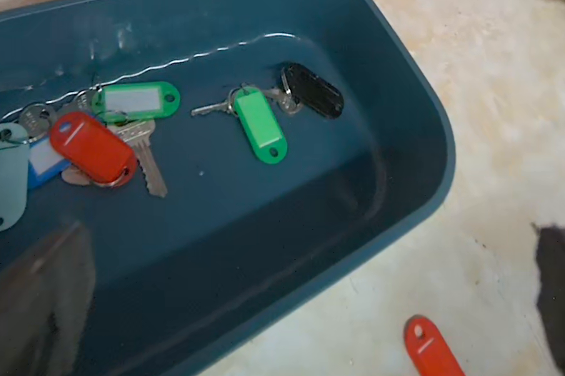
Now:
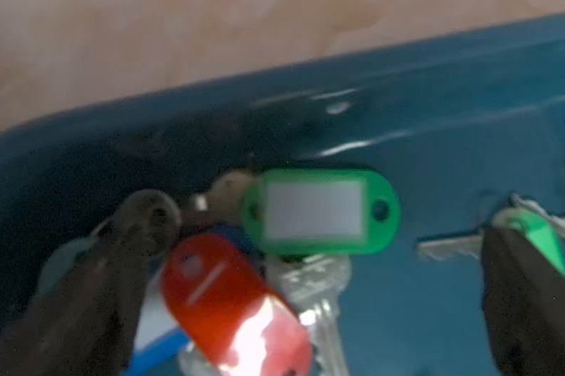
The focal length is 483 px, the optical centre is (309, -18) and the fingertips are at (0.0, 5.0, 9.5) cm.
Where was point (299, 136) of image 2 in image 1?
[120, 64]
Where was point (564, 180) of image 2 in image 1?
[269, 74]
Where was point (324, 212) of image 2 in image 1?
[138, 101]
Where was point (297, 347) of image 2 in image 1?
[127, 157]
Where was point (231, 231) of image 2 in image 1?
[86, 114]
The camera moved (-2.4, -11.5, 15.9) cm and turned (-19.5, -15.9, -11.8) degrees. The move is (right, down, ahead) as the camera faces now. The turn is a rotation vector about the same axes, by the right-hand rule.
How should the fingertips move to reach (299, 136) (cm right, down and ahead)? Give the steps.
Same point in image 1: (120, 64)
Lens distortion: small
Corrected for the turn = (120, 64) rotated by (19.5, 15.9, 11.8) degrees = (266, -127)
Shift in y = -127 - 136 = -263 px
Pixels from centre = -127 - (-18) = -109 px
Depth = (focal length * move down - pixels from centre * move ahead) / shift = (483 * (-11.5) - (-109) * 15.9) / (-263) = (-5554.5 - (-1733.1)) / (-263) = -3821.4 / (-263) = 14.5 cm
Right of the camera ≈ -0.3 cm
Down from the camera ≈ 4.3 cm
Offset = (right, down, depth) - fingertips = (-0.3, 4.3, 14.5) - (0.0, 5.0, 9.5) = (-0.3, -0.7, 5.0) cm
Between the fingers? no
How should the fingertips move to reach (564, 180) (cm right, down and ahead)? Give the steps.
Same point in image 1: (269, 74)
Lens distortion: small
Corrected for the turn = (269, 74) rotated by (19.5, 15.9, 11.8) degrees = (404, -88)
Shift in y = -88 - 180 = -268 px
Pixels from centre = -88 - (-18) = -70 px
Depth = (focal length * move down - pixels from centre * move ahead) / shift = (483 * (-11.5) - (-70) * 15.9) / (-268) = (-5554.5 - (-1113)) / (-268) = -4441.5 / (-268) = 16.6 cm
Right of the camera ≈ 8.8 cm
Down from the camera ≈ 6.4 cm
Offset = (right, down, depth) - fingertips = (8.8, 6.4, 16.6) - (0.0, 5.0, 9.5) = (8.8, 1.4, 7.1) cm
Between the fingers? no
